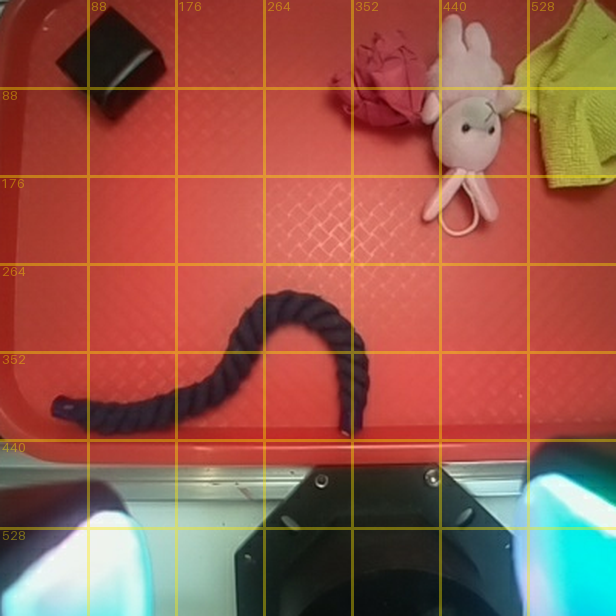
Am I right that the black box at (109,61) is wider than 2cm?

yes

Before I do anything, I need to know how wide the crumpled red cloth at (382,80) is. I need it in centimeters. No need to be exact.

5cm

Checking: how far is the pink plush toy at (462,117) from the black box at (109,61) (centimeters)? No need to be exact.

19cm

